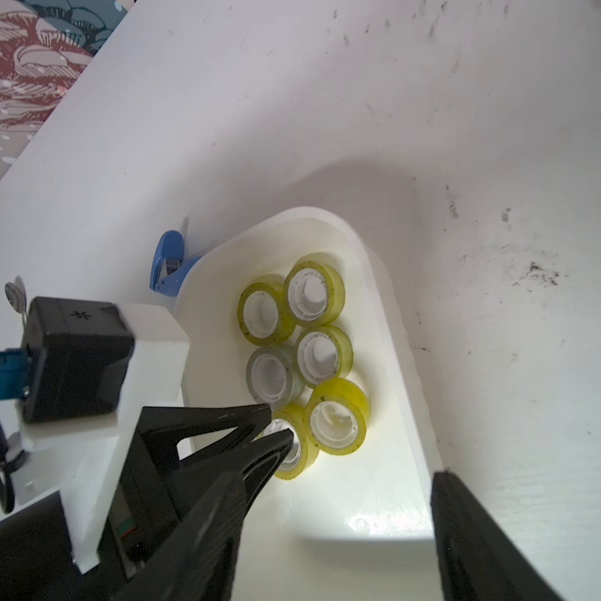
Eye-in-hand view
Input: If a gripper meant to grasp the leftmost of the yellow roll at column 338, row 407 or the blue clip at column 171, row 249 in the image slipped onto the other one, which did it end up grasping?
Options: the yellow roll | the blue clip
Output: the yellow roll
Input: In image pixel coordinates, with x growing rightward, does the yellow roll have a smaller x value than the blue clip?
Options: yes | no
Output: no
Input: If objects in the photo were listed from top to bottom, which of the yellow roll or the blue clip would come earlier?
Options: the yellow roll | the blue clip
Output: the blue clip
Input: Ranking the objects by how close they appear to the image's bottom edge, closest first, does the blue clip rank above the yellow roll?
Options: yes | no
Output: no
